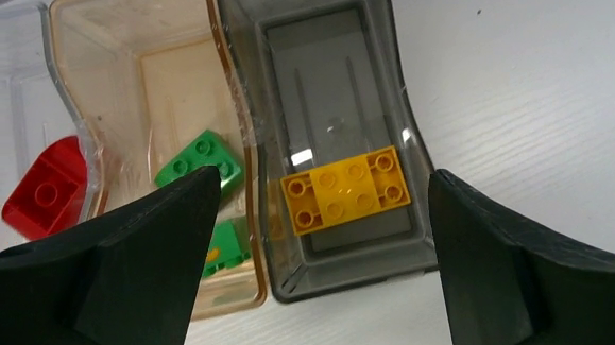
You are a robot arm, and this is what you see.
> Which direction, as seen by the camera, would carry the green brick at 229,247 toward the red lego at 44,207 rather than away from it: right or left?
left
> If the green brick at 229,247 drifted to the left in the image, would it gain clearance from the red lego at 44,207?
no
